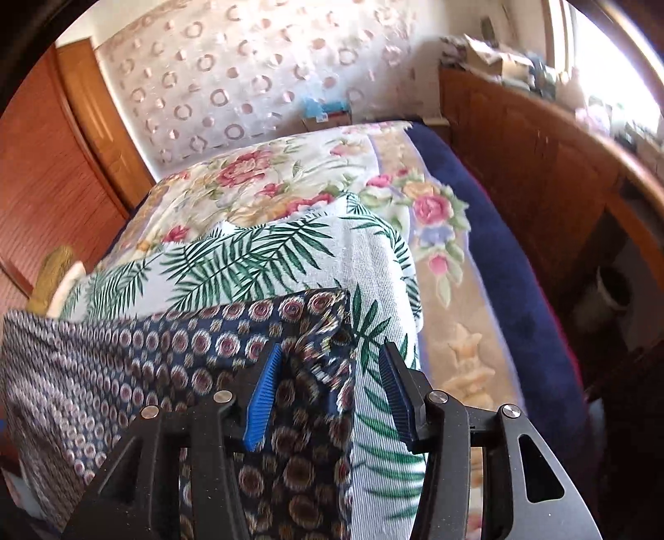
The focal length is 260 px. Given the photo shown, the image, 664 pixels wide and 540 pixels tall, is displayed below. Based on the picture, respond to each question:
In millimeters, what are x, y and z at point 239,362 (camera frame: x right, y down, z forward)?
(-47, 40, 125)

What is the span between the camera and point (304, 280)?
0.171 metres

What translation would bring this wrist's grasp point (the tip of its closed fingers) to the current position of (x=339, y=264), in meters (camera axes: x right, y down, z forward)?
(0.005, -0.050, 0.045)

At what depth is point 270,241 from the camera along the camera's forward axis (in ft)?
0.673

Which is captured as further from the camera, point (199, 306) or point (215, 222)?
point (215, 222)

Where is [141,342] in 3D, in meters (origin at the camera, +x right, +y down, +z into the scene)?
(-0.136, 0.041, 0.147)

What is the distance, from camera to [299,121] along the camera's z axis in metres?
1.540

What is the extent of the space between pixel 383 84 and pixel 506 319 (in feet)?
5.513

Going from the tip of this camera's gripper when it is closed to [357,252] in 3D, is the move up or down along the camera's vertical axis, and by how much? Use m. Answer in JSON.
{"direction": "up", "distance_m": 0.059}

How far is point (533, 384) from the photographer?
11.99 inches

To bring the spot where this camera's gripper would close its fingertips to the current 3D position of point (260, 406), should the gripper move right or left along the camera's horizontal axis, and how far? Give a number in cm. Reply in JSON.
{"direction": "left", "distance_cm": 2.6}

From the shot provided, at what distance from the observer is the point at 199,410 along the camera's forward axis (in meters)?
0.065

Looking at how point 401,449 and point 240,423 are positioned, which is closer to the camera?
point 240,423

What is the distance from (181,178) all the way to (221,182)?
313mm

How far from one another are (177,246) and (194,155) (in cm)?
194.2

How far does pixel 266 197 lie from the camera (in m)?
0.750

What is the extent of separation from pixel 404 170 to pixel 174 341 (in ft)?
2.535

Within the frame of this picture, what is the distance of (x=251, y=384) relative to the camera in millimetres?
84

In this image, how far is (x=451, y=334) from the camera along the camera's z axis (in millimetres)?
397

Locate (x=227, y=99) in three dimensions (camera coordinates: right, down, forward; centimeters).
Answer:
(-71.5, -128.5, 134.2)

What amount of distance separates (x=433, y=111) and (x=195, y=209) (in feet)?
5.588

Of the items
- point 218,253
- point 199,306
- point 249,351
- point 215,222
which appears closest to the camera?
point 249,351

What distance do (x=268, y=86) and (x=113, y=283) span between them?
5.636 feet

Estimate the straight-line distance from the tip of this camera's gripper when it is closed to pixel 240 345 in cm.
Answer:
4.9

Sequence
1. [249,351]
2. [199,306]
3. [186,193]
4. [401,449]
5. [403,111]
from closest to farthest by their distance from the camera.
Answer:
1. [401,449]
2. [249,351]
3. [199,306]
4. [186,193]
5. [403,111]

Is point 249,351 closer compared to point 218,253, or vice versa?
point 249,351

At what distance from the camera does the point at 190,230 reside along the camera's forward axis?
73.6cm
